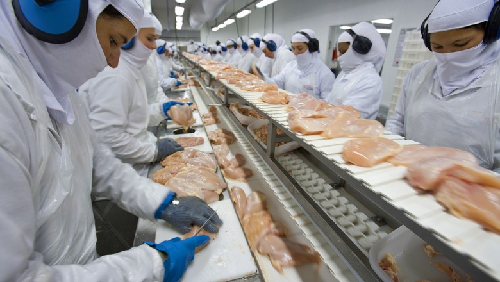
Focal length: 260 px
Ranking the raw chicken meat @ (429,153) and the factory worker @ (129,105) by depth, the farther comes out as the factory worker.
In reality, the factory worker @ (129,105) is 403mm wide.
